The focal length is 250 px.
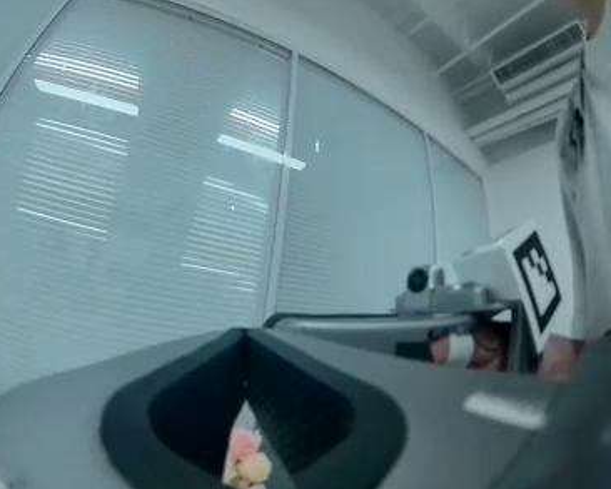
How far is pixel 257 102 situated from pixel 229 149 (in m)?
0.288

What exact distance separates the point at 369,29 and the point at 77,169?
7.243 feet

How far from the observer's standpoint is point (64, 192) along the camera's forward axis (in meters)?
0.524

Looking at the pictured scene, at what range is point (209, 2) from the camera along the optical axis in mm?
856

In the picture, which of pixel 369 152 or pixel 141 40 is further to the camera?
pixel 369 152

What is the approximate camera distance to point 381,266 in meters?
1.273

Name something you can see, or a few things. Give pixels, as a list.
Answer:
- soft pink flowers (247,458)

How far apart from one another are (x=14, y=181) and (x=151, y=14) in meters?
0.955

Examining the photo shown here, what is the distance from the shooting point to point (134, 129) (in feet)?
2.177

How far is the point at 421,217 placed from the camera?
152.8 cm

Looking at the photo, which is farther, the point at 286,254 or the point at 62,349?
the point at 286,254

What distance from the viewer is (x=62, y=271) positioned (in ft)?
1.703

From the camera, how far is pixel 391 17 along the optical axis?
174.2 centimetres

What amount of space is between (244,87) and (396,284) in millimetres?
1197

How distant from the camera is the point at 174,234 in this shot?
29.02 inches

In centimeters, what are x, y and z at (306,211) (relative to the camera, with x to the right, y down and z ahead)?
(0.6, -13.7, 104.8)

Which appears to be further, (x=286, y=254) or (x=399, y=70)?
(x=399, y=70)

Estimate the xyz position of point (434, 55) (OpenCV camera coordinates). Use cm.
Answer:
(139.5, -175.4, 206.9)
